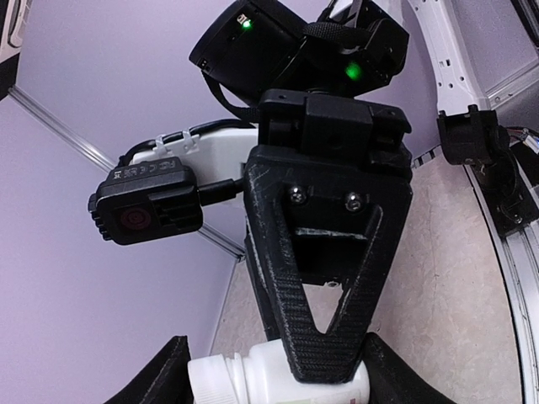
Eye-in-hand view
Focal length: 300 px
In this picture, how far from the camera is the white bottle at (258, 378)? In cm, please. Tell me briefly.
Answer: Around 7.5 centimeters.
